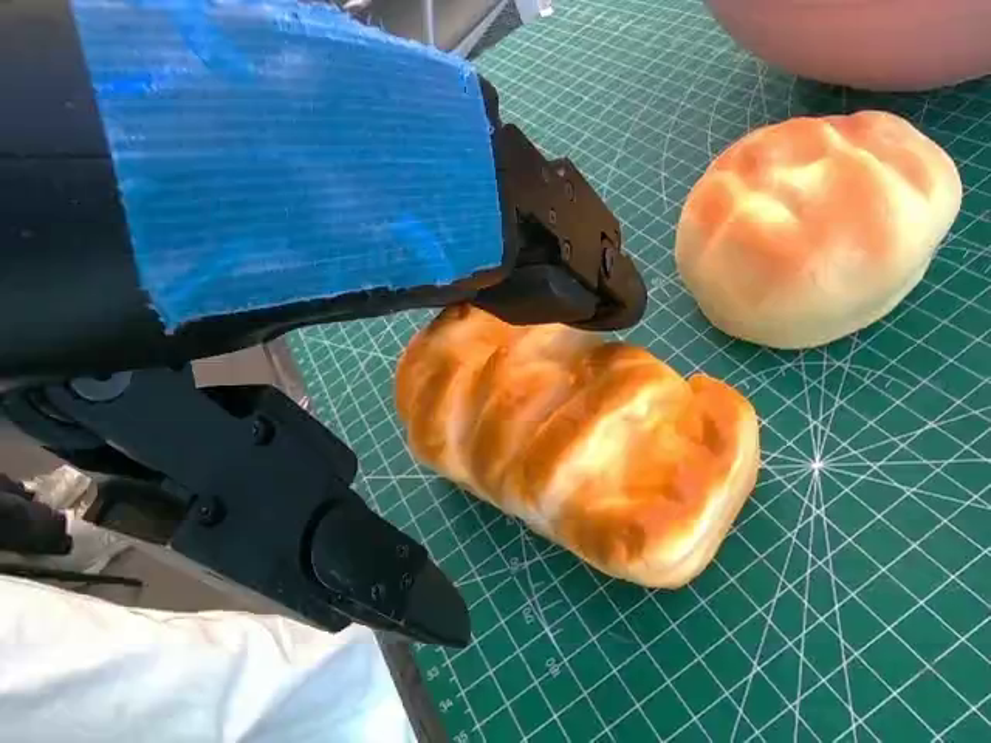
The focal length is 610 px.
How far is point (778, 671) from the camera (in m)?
0.14
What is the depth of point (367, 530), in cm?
9.3
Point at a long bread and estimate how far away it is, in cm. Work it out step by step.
Location: (581, 441)
Opposite edges: (521, 519), (621, 344)
Size in the image = sqrt((621 - 521)**2 + (519 - 344)**2) = 202 px
True size ~ 5.1 cm
Distance from the camera = focal length * true size / size in the image = 610 * 5.1 / 202 = 15.4 cm
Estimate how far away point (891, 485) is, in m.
0.16
